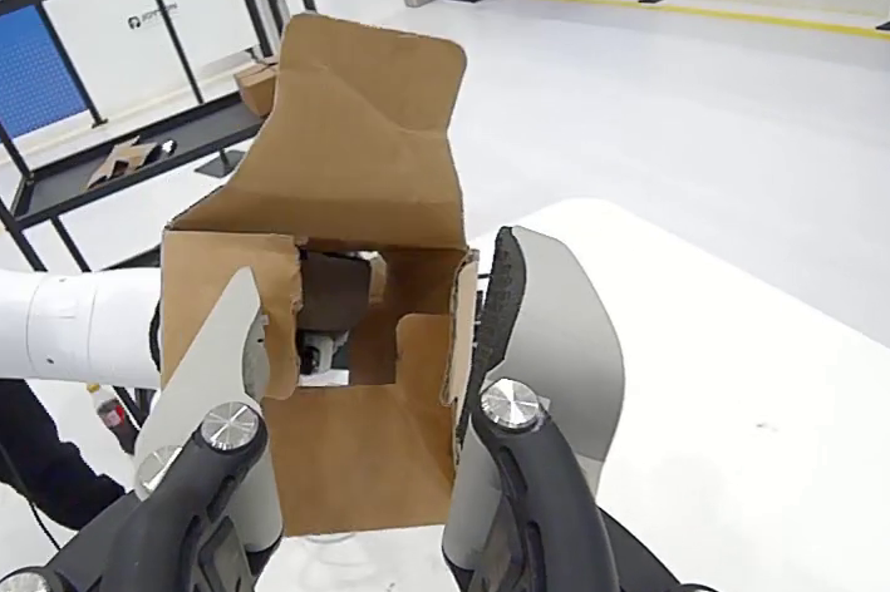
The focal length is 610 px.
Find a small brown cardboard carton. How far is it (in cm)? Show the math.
Pixel: (350, 167)
Edge pixels: (318, 15), (318, 532)
Span in the image = 532 − 15 = 517 px
Actual span ≈ 13.5 cm
Distance from the camera = focal length × actual span / span in the image = 610 × 13.5 / 517 = 15.9 cm
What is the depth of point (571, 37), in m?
3.264
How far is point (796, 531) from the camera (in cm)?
37.9
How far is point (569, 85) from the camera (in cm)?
276.4
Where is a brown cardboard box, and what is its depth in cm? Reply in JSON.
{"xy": [255, 84], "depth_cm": 142.3}
